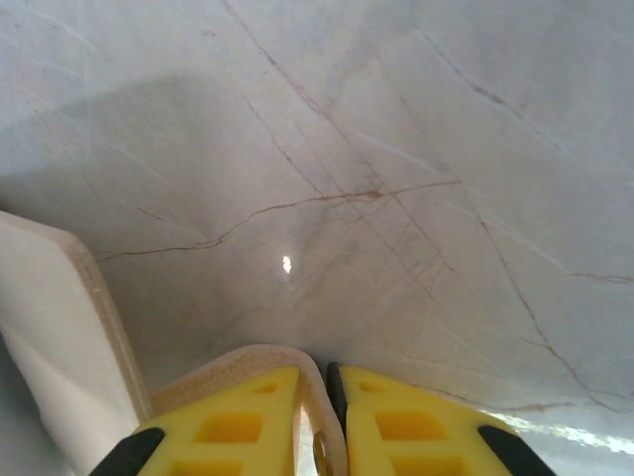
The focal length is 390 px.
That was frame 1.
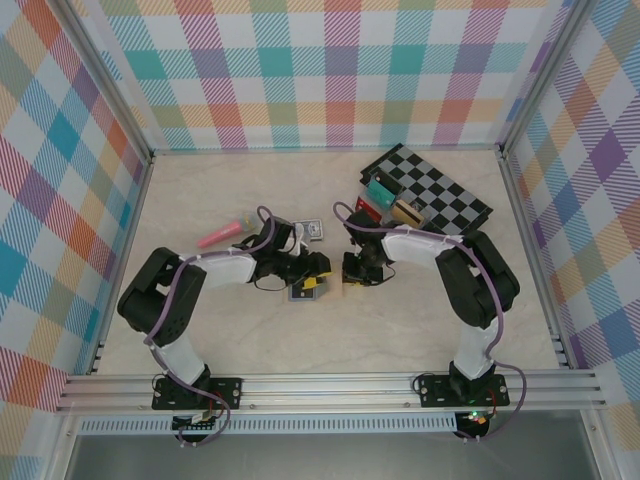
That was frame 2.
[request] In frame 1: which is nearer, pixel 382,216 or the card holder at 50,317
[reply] pixel 382,216
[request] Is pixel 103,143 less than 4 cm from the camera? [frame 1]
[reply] no
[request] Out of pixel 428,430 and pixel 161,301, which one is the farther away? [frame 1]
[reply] pixel 161,301
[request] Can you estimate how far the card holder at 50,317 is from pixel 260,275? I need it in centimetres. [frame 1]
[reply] 5.2 cm
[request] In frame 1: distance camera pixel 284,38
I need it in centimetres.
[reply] 6.3 cm
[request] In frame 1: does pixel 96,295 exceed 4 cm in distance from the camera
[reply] yes
